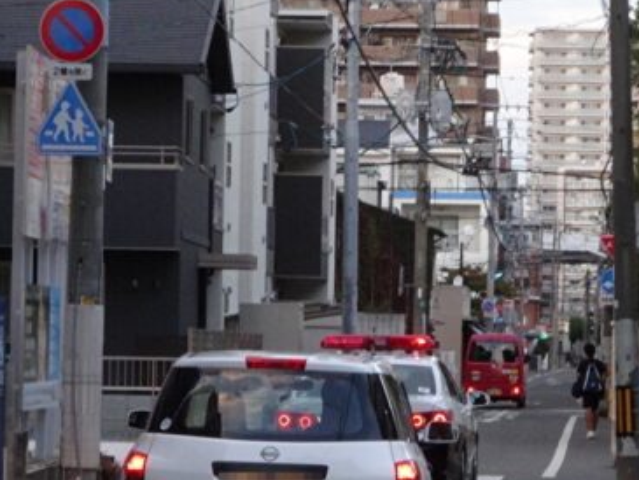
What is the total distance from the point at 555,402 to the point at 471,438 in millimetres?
47912

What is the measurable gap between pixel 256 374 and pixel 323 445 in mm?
660

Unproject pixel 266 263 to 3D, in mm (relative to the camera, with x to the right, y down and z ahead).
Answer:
(-1581, 713, 62617)

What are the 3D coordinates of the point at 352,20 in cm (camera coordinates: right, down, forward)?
(74, -488, 4622)

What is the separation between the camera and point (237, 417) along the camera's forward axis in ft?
41.0

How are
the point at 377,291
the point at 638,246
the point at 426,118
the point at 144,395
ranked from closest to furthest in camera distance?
the point at 638,246 → the point at 144,395 → the point at 426,118 → the point at 377,291

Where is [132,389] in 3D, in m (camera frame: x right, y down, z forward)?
(-3.77, 3.02, 41.88)

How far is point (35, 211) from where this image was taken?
22521mm

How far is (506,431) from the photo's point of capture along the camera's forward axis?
4728cm

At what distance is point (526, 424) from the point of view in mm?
51173

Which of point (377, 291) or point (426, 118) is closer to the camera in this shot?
point (426, 118)

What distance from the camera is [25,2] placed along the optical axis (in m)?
43.9

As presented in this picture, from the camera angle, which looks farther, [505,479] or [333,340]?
[505,479]

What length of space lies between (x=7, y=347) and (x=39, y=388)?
3.15 feet

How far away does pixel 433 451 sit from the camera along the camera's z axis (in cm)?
2248

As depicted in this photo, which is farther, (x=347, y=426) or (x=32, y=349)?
(x=32, y=349)

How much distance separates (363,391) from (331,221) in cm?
5600

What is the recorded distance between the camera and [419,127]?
57.0 m

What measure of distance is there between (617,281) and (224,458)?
40.9 ft

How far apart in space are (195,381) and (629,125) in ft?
39.8

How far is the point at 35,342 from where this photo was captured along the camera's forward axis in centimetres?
2274

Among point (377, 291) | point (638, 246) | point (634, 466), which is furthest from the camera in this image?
point (377, 291)

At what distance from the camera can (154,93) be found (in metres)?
43.2
